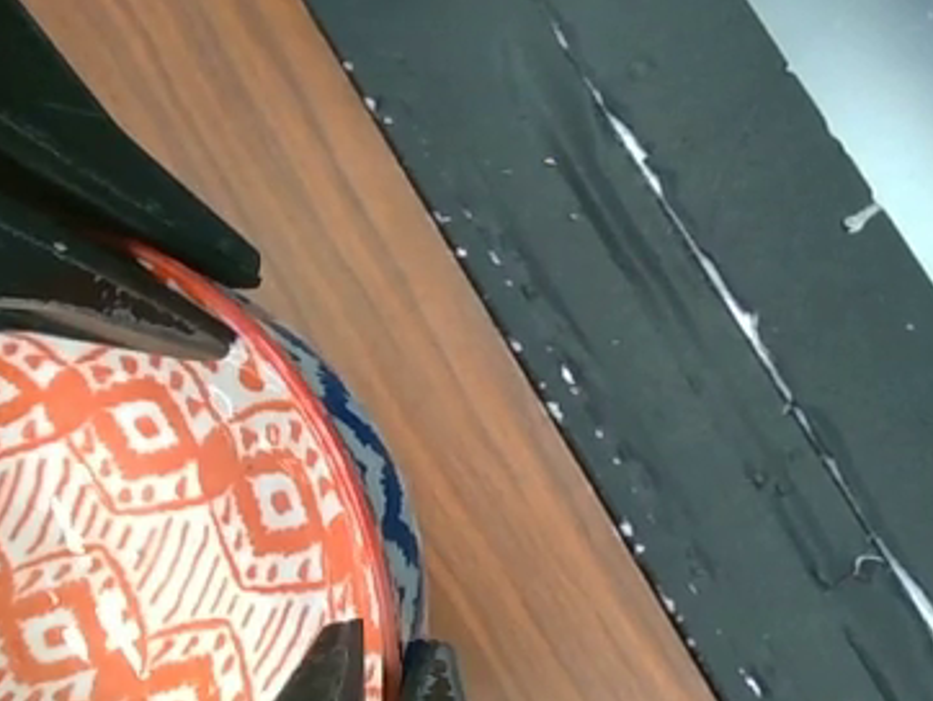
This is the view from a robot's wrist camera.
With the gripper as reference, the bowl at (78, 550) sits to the left.
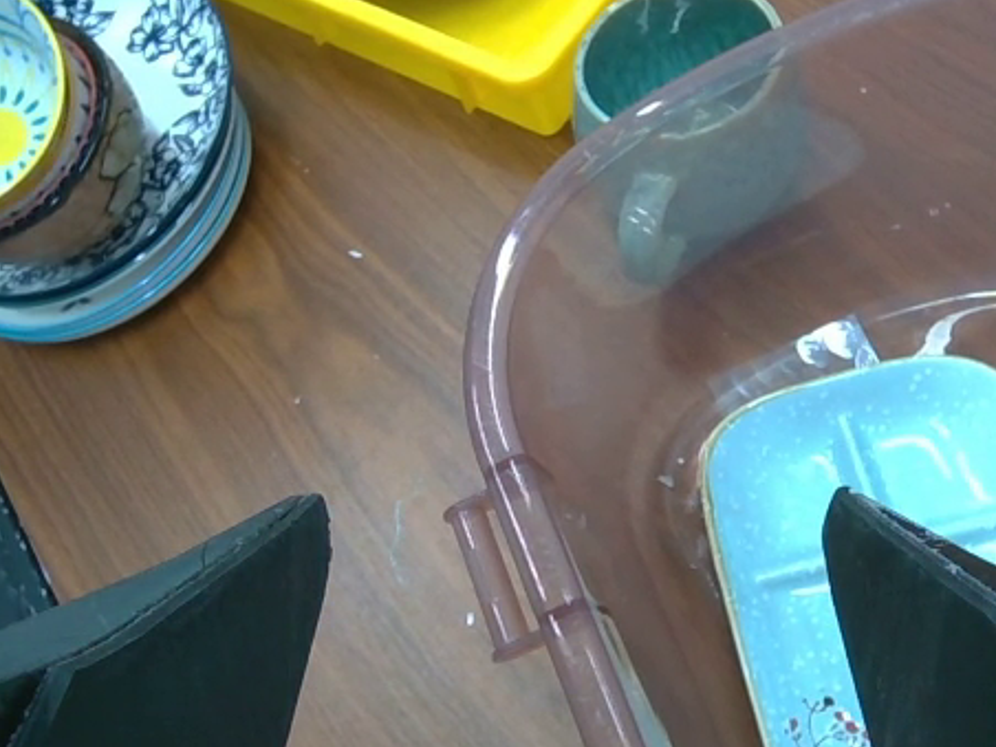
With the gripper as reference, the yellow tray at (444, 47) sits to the left.
